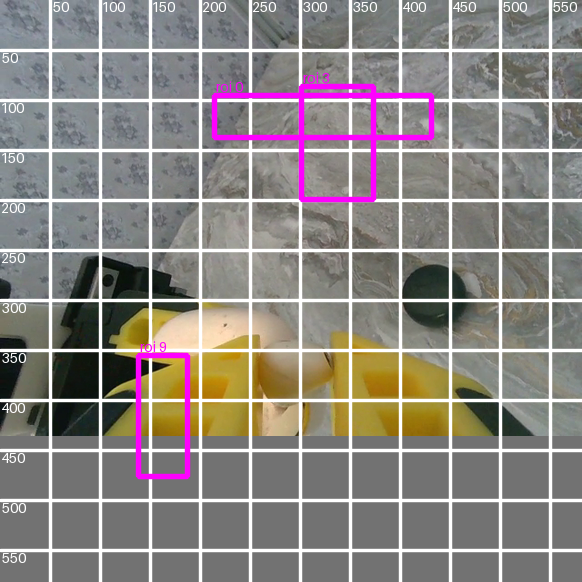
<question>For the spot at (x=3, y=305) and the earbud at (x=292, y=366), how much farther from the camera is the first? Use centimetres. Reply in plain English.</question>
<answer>5.5 cm farther.</answer>
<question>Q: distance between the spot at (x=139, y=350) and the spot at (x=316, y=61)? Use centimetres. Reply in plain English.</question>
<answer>Straight line: 58.1 cm.</answer>
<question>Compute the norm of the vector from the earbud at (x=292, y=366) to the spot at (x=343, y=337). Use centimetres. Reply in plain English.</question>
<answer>Somewhere around 1.4 cm.</answer>
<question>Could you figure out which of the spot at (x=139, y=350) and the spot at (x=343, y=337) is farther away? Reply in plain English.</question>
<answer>My answer is the spot at (x=139, y=350).</answer>
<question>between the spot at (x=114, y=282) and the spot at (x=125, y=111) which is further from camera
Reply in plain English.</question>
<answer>The spot at (x=125, y=111), by depth.</answer>
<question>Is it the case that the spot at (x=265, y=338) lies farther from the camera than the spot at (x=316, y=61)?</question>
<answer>No.</answer>
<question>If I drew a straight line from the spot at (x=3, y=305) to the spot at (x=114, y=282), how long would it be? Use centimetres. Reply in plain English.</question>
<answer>approx 4.3 cm</answer>
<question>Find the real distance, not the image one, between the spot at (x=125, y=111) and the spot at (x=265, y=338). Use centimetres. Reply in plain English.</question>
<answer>About 64.4 cm, straight-line.</answer>
